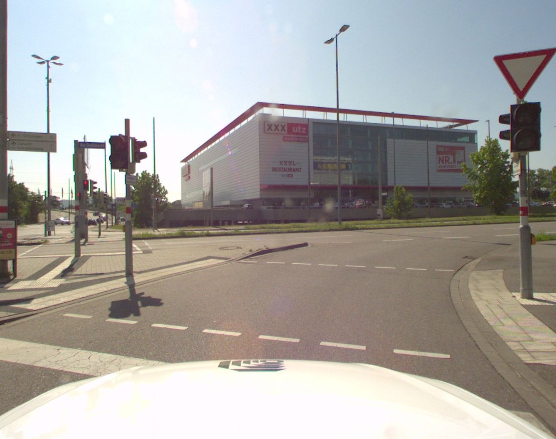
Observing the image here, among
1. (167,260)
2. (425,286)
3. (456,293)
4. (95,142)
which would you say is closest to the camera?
(456,293)

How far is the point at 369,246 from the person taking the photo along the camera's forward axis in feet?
47.4

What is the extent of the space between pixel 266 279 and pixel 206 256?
3638mm

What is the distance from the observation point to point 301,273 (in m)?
9.27

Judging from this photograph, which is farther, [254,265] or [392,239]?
[392,239]

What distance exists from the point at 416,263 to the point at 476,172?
5120 cm

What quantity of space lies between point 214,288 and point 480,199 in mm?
58040

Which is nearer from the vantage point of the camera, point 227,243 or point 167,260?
point 167,260

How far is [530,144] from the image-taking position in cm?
649

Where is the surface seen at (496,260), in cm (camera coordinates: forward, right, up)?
(1059, 540, -101)

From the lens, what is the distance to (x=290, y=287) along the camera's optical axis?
7507 mm

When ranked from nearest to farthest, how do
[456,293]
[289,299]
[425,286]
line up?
[289,299] → [456,293] → [425,286]

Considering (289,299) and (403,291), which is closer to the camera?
(289,299)

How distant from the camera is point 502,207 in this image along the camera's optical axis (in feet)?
177

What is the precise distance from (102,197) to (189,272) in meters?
22.0

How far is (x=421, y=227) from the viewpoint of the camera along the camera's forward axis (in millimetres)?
24724

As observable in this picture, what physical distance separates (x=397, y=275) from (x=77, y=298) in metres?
6.49

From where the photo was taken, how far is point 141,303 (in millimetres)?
6241

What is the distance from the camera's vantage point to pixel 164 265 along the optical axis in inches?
398

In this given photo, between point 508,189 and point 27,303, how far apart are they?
57.8 metres

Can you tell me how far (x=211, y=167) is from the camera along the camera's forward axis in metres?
40.7

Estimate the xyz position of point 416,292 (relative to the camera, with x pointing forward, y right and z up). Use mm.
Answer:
(7347, 2396, -1258)

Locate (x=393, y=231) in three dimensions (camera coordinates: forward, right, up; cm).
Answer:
(2198, 602, -63)
